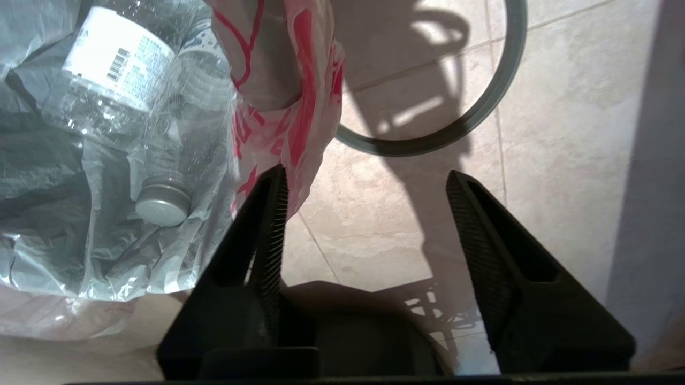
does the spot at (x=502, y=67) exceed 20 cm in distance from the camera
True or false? True
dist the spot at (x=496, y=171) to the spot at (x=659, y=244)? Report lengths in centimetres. 35.0 cm
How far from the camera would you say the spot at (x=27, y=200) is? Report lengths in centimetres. 23.3 cm
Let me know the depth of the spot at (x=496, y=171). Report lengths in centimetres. 49.6 cm
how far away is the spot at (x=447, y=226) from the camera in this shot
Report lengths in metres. 0.561 m
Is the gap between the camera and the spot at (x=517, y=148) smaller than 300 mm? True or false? False
